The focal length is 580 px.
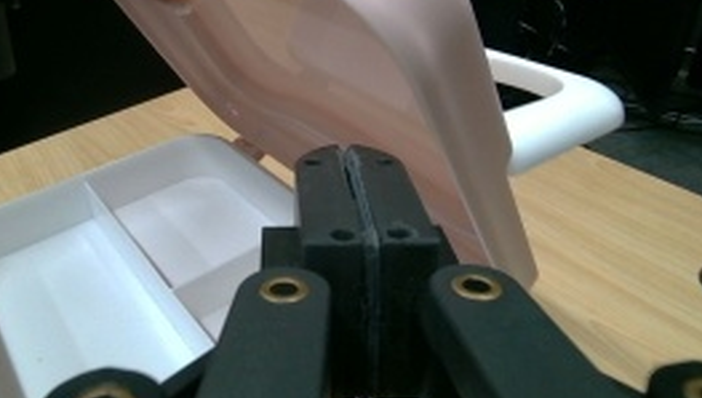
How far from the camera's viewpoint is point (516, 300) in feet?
0.23

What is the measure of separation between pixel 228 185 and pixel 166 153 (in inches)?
1.56

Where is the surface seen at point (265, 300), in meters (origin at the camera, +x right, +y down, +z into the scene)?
(-0.010, 0.012, 0.068)

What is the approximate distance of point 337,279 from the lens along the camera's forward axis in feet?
0.26

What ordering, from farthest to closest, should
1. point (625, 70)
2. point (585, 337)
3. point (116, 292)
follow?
point (625, 70), point (585, 337), point (116, 292)

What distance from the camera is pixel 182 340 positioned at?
0.24 meters

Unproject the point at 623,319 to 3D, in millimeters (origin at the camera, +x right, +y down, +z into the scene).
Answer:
(172, 76, 395)

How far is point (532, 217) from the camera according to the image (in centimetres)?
47.6

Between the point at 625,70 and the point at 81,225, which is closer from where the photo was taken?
the point at 81,225

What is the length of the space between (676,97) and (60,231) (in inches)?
80.09

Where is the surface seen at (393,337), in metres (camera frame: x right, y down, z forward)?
(0.005, 0.018, 0.080)

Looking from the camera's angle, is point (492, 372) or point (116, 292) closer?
point (492, 372)

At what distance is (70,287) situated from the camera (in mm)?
270

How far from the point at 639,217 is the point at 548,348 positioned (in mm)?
462

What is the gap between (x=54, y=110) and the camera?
3.216 feet

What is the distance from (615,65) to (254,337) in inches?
87.16

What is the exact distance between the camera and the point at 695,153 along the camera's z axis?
1.72 metres

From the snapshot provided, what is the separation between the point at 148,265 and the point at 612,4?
2076mm

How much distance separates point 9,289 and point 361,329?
0.25m

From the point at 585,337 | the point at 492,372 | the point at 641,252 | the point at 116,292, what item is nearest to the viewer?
the point at 492,372

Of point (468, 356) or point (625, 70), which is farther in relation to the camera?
point (625, 70)

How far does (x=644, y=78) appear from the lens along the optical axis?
191.8 centimetres

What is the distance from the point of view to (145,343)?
0.806 feet
